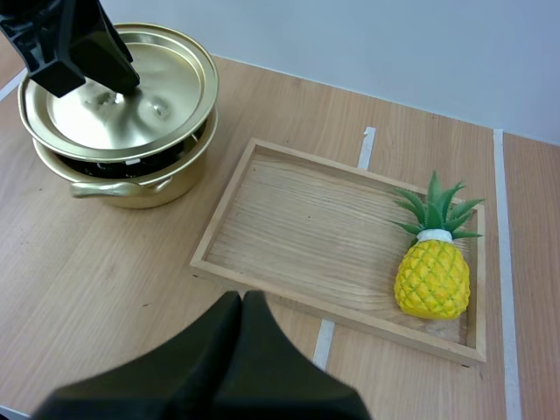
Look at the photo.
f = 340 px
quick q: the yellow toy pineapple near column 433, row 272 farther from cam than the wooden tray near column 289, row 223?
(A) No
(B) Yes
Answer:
(A) No
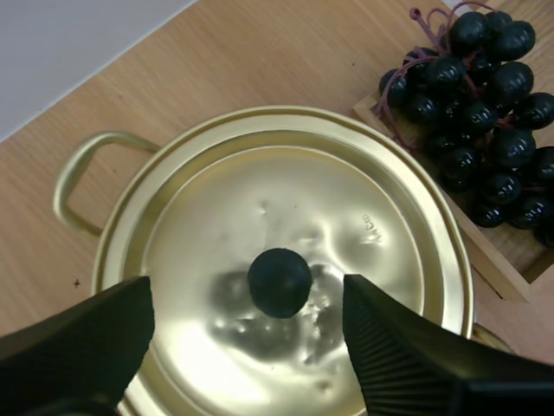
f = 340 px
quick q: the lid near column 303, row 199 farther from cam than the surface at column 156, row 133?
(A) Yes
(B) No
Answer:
(B) No
